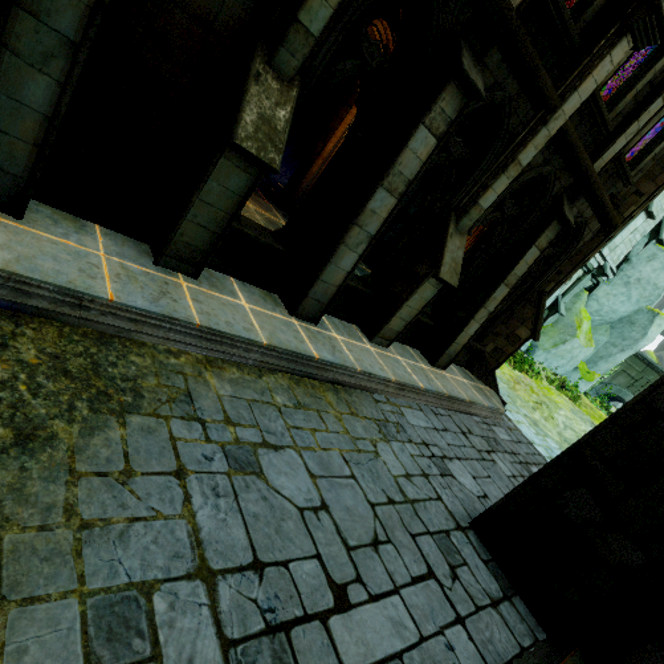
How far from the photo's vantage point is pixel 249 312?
259 inches

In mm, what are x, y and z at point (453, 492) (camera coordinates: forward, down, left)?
(7111, 2632, -1967)

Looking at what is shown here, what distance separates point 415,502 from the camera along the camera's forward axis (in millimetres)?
6049

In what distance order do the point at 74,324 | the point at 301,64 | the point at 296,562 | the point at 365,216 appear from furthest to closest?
the point at 365,216 > the point at 301,64 > the point at 74,324 > the point at 296,562

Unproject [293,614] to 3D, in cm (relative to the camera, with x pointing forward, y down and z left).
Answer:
(344, 231, 32)

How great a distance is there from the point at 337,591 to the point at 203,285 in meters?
4.34

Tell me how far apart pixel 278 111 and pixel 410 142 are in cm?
235

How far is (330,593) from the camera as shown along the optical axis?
3.86m

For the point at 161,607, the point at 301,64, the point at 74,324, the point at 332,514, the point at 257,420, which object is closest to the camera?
the point at 161,607

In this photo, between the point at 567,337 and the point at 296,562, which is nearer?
the point at 296,562

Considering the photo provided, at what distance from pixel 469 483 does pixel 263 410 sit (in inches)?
177

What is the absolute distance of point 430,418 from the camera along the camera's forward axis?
9.07 meters

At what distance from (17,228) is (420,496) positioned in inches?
243

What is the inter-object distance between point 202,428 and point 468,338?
8.58 m

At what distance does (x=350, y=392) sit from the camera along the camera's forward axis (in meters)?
7.45

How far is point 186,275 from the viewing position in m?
6.10

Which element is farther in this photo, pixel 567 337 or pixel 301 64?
pixel 567 337

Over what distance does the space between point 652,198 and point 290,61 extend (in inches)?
427

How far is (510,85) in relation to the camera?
24.4ft

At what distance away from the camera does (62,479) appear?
299 centimetres

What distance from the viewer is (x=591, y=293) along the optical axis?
22.7 meters

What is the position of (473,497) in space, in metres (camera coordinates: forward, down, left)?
(7.45, 2.84, -2.39)

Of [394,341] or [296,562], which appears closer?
[296,562]
